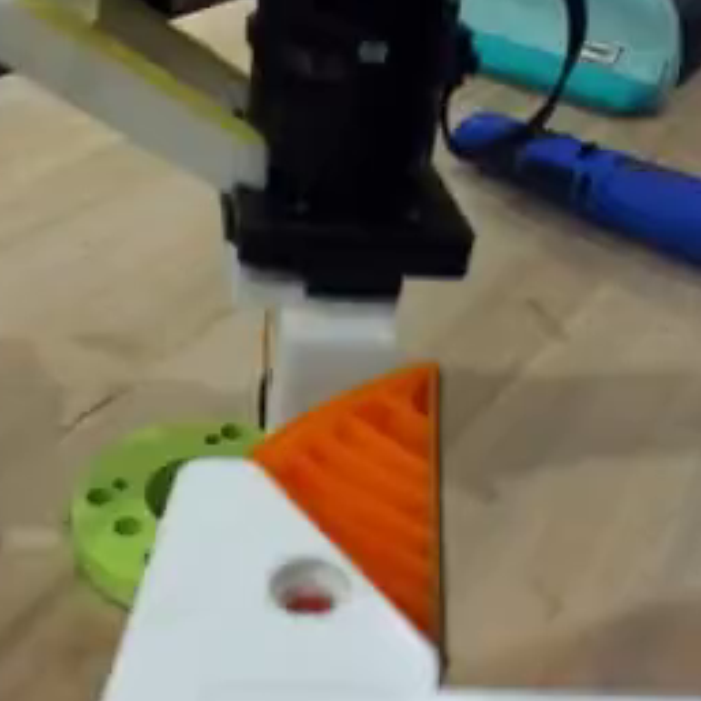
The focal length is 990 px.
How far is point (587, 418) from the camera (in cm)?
45.3
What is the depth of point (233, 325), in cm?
48.7
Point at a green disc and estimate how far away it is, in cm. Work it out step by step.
Location: (126, 486)
Endpoints: (81, 571), (197, 423)
Size in the image = √((197 − 81)² + (571 − 423)²) = 188 px
True size ≈ 7.3 cm
Distance = focal length × true size / size in the image = 990 × 7.3 / 188 = 38.4 cm
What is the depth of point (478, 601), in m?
0.36
